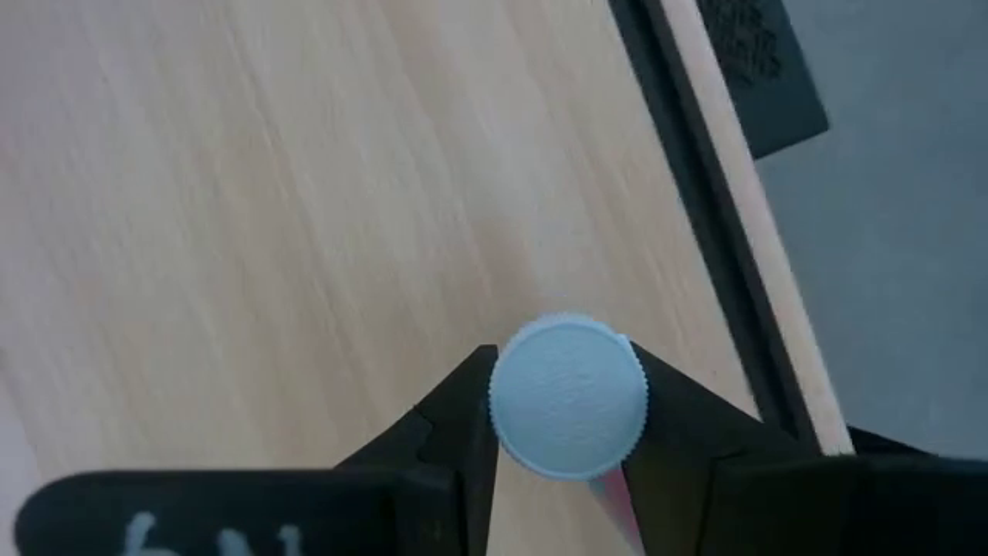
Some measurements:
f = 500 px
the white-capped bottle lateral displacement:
Right 1mm.
